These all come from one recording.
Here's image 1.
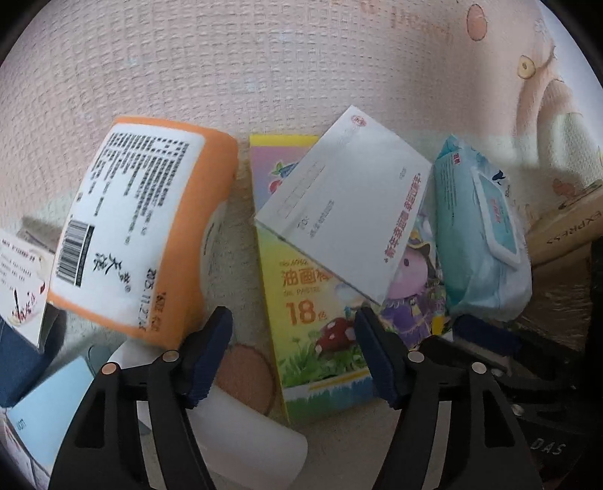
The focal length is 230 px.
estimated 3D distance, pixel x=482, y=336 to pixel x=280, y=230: 16.7 cm
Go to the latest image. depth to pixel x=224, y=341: 9.3 cm
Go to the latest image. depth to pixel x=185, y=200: 9.2 cm
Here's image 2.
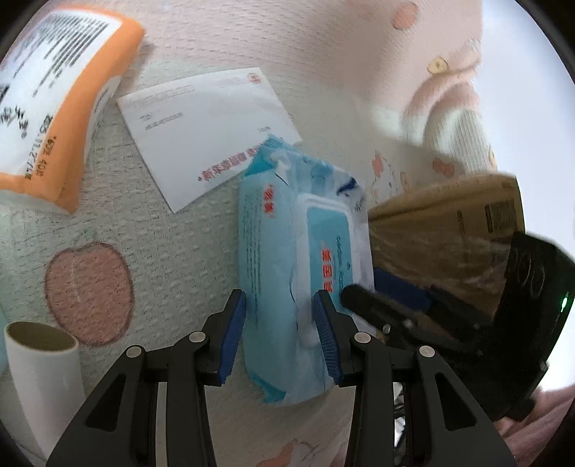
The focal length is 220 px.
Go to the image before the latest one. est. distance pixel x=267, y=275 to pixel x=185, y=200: 5.2 cm
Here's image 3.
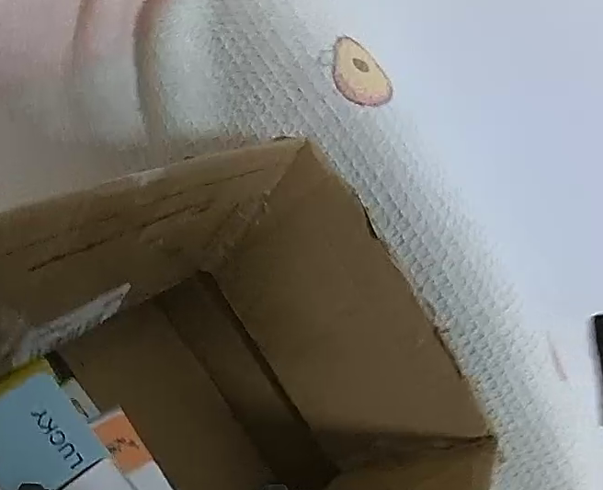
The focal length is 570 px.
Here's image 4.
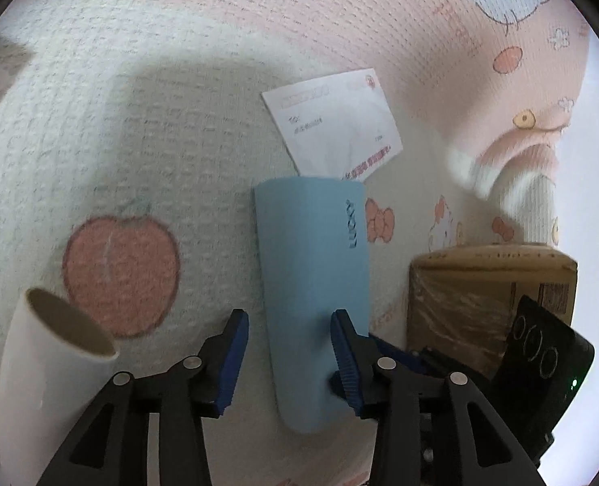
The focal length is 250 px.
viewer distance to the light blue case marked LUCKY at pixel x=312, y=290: 11.6 cm
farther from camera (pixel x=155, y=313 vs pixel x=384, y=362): Pixel x=155, y=313
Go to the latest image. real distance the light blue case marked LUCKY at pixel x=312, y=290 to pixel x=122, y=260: 8.9 cm
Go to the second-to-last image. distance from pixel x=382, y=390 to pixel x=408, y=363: 2.9 cm
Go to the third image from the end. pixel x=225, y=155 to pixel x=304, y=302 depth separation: 3.7 cm
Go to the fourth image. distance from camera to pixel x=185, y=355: 10.3 cm
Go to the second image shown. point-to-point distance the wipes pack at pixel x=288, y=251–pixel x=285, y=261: 0.6 cm
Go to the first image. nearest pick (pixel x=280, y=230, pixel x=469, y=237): Pixel x=280, y=230
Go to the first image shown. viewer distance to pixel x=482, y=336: 12.6 cm
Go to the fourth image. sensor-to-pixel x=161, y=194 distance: 9.7 cm
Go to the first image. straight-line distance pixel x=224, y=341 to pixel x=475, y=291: 16.6 cm
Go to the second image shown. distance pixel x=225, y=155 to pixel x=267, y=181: 5.7 cm
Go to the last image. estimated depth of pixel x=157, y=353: 9.3 cm
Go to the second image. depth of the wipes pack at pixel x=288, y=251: 12.3 cm
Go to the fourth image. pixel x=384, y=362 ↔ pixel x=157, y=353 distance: 9.8 cm
